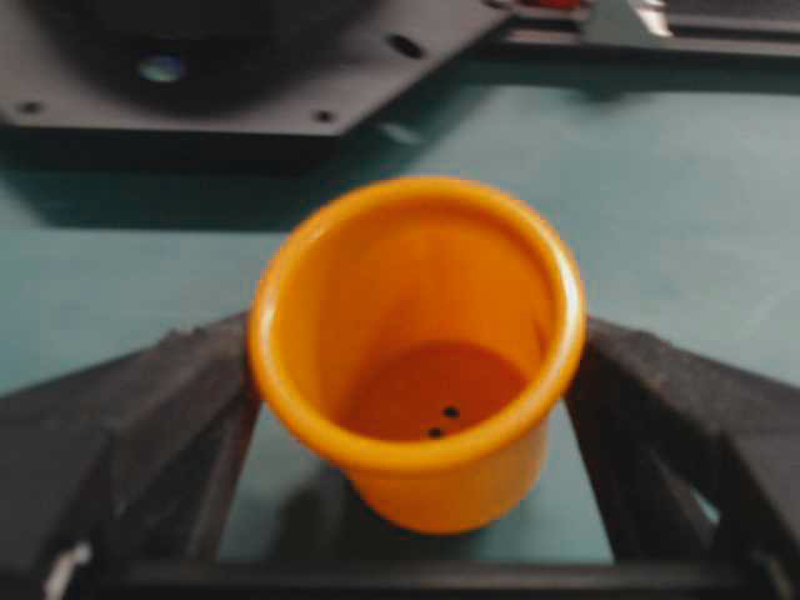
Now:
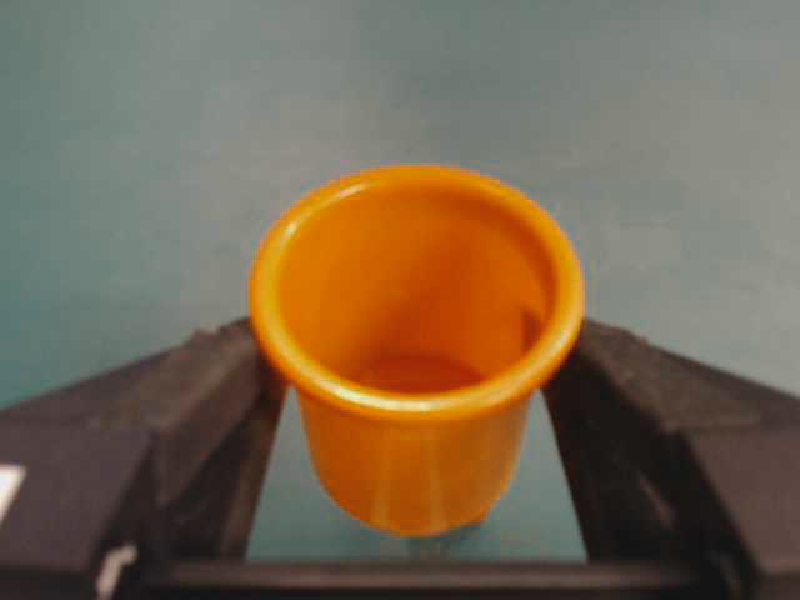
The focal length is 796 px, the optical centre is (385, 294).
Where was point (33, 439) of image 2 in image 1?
on the gripper
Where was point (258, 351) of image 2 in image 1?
on the gripper
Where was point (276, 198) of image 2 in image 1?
out of view
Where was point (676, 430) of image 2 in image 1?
on the gripper
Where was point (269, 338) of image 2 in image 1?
moved
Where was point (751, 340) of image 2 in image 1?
out of view
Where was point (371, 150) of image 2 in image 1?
out of view
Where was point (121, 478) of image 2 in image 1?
on the gripper
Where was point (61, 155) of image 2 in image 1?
out of view
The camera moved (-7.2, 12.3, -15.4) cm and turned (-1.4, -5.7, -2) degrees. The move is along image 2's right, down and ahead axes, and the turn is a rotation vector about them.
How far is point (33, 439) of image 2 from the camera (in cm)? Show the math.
Same point in image 1: it moves with the camera, so can't triangulate
Depth by eye ≈ 9.3 cm
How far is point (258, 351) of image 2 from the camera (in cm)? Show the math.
Same point in image 1: it moves with the camera, so can't triangulate
Depth by eye ≈ 13.7 cm
